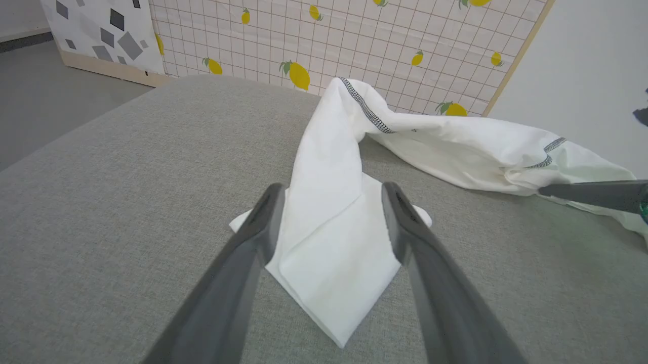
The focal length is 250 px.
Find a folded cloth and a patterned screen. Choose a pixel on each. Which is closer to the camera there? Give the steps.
Folded cloth: at (333, 248), depth ≈ 20.5 cm
Patterned screen: at (314, 45), depth ≈ 85.1 cm
Comparison: 20.5 < 85.1
Closer: folded cloth
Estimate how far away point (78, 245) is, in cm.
17.8
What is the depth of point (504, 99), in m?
0.98
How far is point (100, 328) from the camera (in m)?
0.14
